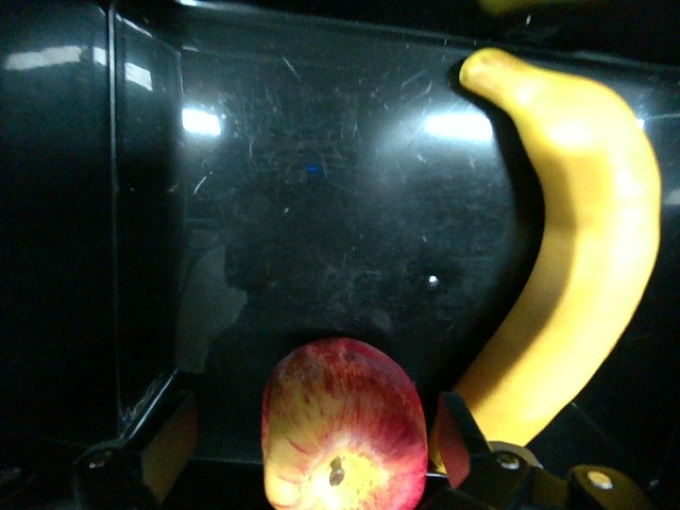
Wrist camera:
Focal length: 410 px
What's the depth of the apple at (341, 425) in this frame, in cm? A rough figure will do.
~14 cm.
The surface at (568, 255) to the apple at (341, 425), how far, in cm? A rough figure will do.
~11 cm.
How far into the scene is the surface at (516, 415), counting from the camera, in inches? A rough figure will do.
~7 in.
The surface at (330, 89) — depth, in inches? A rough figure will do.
~7 in.
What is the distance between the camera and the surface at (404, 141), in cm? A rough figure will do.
~18 cm.
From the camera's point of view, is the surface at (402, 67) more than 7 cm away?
Yep.
